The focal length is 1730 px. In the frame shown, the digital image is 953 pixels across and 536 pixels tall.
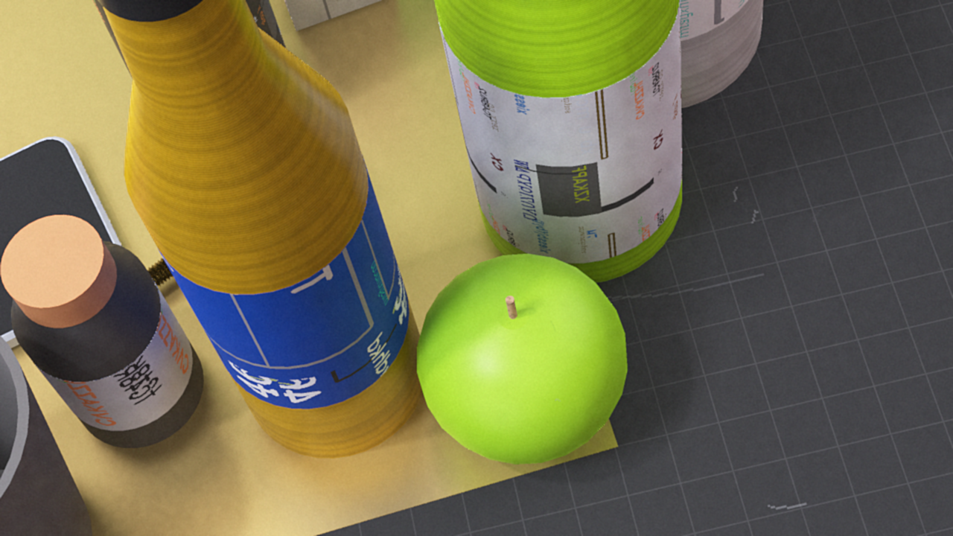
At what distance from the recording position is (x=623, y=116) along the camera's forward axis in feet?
1.599

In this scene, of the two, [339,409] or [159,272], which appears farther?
[159,272]

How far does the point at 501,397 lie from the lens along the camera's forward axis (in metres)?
0.497

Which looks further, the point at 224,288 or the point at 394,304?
the point at 394,304

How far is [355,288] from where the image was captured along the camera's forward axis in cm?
47.0

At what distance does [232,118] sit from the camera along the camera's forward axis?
0.403 metres

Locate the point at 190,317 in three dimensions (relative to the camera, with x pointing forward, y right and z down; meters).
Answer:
(0.579, -0.096, 0.017)

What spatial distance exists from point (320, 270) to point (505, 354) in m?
0.072

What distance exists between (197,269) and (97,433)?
0.134 m

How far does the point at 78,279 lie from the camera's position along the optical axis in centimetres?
48.7

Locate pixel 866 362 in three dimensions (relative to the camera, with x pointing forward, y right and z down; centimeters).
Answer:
(54.5, 12.3, 3.0)

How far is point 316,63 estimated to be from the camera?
0.623m

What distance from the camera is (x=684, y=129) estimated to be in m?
0.593

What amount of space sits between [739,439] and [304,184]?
0.603ft

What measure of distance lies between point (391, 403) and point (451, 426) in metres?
0.030

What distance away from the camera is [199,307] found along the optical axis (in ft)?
1.541

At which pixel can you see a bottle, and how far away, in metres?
(100, 332), 0.500 metres

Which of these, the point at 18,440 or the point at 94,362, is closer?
the point at 18,440
